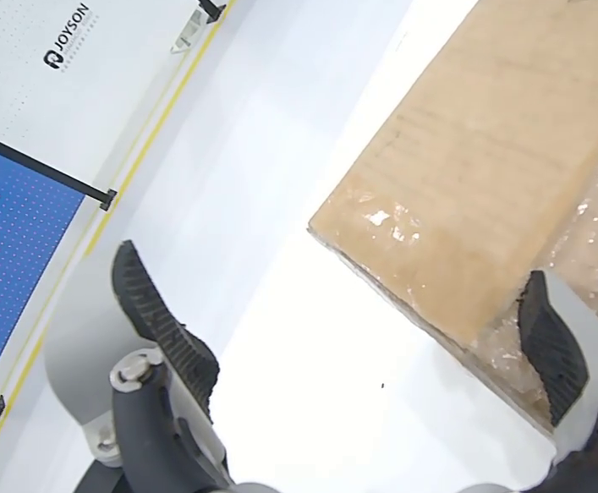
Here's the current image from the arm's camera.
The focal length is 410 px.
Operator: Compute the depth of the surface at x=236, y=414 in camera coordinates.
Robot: Maybe 15.3 inches.
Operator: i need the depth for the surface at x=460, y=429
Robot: It's roughly 9.9 inches from the lens.
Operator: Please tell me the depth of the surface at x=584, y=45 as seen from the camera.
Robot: It's 4.6 inches away.
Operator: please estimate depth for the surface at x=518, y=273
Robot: Somewhere near 4.0 inches.
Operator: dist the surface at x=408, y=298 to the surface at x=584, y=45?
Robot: Estimated: 3.9 inches.
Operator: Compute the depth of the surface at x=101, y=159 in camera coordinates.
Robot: Around 103.4 inches.
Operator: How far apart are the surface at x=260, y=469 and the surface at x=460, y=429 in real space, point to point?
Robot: ~7.1 inches
